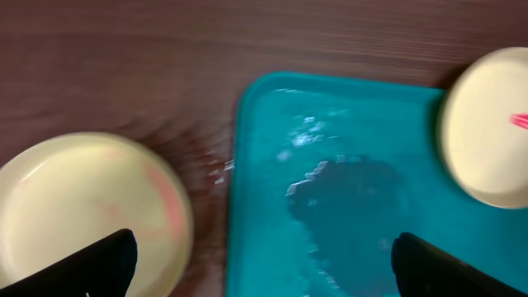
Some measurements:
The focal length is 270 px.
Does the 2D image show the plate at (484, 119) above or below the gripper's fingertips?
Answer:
In the 2D image, the plate at (484, 119) is above the gripper's fingertips.
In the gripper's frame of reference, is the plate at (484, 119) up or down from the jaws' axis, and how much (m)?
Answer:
The gripper should go 0.037 m down.
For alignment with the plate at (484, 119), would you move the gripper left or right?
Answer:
The answer is right.
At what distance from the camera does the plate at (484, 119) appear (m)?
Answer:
I'd estimate 0.323 m.
